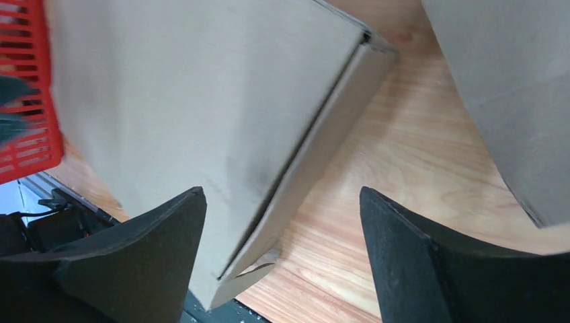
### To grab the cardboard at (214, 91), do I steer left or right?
Left

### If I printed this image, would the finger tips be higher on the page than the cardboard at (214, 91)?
No

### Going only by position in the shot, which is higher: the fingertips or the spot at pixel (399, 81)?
The spot at pixel (399, 81)

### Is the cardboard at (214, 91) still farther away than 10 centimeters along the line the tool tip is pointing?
No

